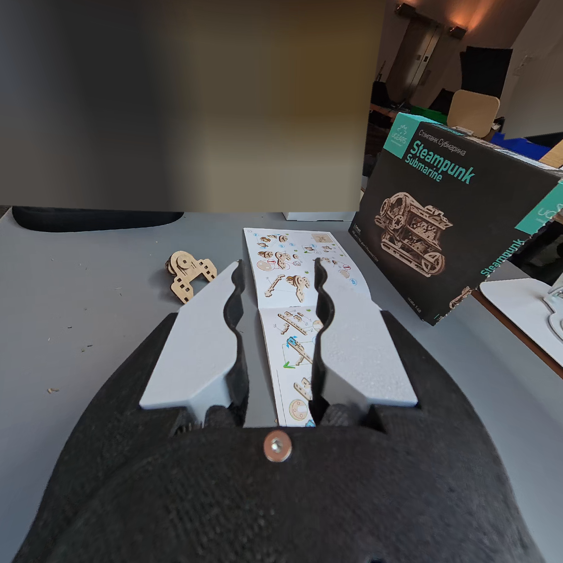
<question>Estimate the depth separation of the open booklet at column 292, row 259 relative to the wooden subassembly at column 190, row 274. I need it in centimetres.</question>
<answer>6.2</answer>
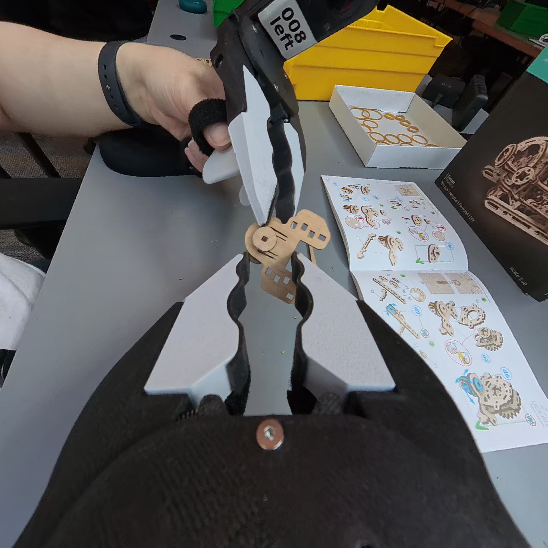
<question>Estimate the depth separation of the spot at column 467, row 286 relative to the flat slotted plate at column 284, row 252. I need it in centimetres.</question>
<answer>9.4</answer>
